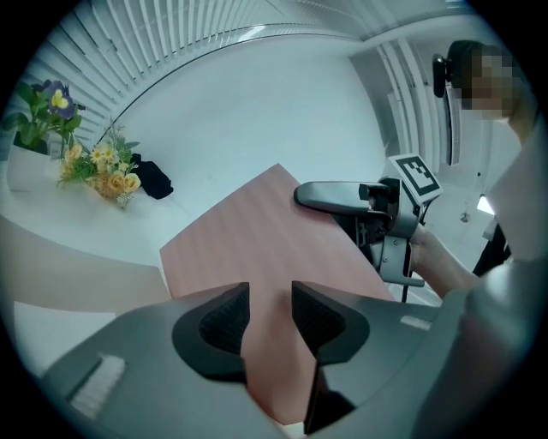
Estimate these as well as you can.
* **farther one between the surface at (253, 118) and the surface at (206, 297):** The surface at (253, 118).
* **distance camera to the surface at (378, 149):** 114.4 cm.
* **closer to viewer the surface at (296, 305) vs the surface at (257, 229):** The surface at (296, 305).
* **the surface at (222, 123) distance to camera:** 49.6 cm.
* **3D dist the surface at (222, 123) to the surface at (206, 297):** 67.8 cm.
